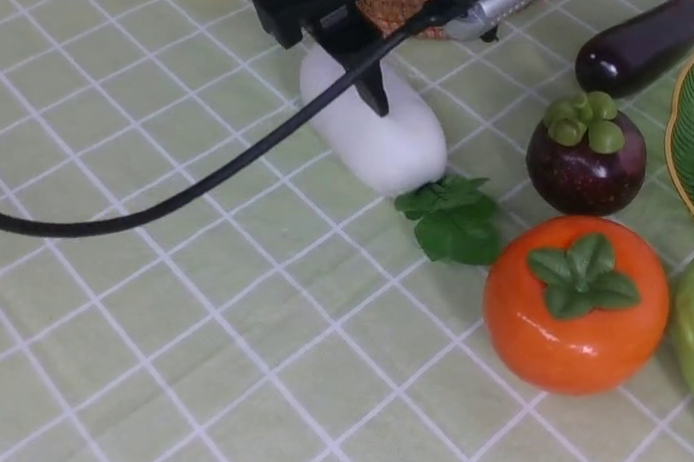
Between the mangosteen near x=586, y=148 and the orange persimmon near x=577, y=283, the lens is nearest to the orange persimmon.
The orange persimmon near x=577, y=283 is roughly 8.3 centimetres across.
